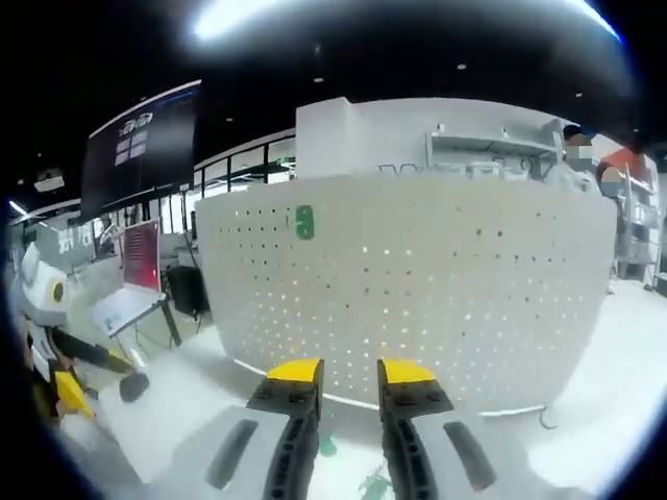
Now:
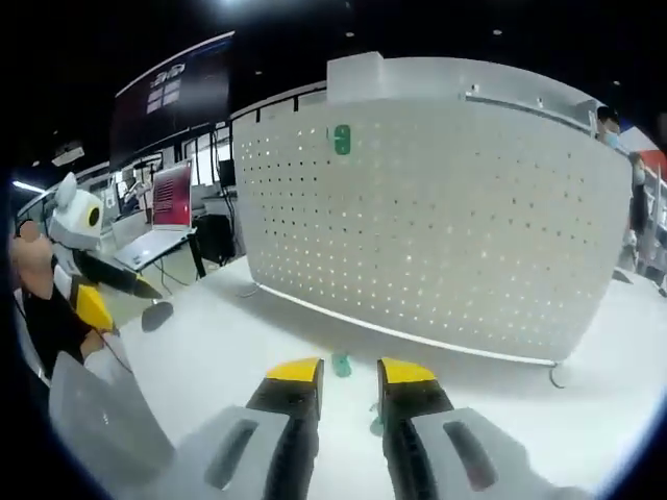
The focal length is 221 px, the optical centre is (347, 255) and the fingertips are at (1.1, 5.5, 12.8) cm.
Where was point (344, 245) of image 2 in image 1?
[314, 318]
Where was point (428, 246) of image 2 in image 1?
[406, 312]
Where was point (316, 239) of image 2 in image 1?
[285, 313]
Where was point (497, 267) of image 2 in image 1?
[483, 325]
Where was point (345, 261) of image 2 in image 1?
[317, 333]
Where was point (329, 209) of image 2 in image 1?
[297, 286]
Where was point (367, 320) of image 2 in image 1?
[345, 395]
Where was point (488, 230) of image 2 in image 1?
[469, 290]
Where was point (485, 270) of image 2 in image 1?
[469, 330]
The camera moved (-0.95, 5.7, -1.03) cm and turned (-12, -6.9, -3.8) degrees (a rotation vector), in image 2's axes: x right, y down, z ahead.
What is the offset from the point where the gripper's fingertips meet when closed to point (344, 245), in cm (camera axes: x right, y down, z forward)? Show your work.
Match in image 1: (314, 318)
Lens distortion: too large to triangulate
Depth by eye ≈ 34.8 cm
Right of the camera = (x - centre x) * depth / focal length = (344 - 347) * 34.8 / 221 = -0.5 cm
Down from the camera = (y - centre y) * depth / focal length = (245 - 255) * 34.8 / 221 = -1.6 cm
Offset = (right, down, depth) - fingertips = (-0.5, -1.6, 34.8) - (1.1, 5.5, 12.8) = (-1.6, -7.1, 22.0) cm
Would closing now pinch that exact spot? no
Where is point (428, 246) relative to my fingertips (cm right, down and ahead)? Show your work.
Match in image 1: (406, 312)
Lens distortion: too large to triangulate
Depth by eye ≈ 28.4 cm
Right of the camera ≈ 10.9 cm
Down from the camera ≈ -1.3 cm
Offset = (right, down, depth) - fingertips = (10.9, -1.3, 28.4) - (1.1, 5.5, 12.8) = (9.8, -6.8, 15.6) cm
Would closing now pinch that exact spot? no
